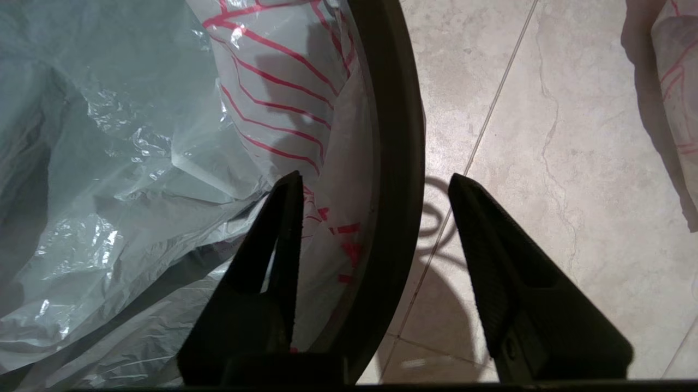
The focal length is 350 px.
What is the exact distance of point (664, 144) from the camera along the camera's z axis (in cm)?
33.8

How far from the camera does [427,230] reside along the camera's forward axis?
37.4 cm

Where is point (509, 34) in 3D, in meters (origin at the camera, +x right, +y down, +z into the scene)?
(0.151, -0.154, 0.325)

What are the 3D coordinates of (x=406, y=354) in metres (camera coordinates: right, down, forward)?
(0.067, 0.183, 0.405)

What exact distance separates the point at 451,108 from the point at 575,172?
0.467 ft

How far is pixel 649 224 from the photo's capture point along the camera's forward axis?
0.358 m

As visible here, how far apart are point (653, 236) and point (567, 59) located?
20.9 centimetres

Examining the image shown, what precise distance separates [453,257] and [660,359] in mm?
269

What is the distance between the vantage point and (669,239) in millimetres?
361

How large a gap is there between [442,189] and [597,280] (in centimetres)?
20.1

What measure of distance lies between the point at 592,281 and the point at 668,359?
13.4cm

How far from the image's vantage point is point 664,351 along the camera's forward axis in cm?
38.8

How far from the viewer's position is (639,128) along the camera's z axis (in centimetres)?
33.6

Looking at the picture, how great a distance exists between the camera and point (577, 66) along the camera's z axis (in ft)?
1.072

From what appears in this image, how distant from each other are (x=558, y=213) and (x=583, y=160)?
0.058 m

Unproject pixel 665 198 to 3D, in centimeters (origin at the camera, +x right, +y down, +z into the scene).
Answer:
(32.4, 0.1, 35.1)

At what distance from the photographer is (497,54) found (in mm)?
329

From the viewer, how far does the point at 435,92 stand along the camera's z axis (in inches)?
13.38
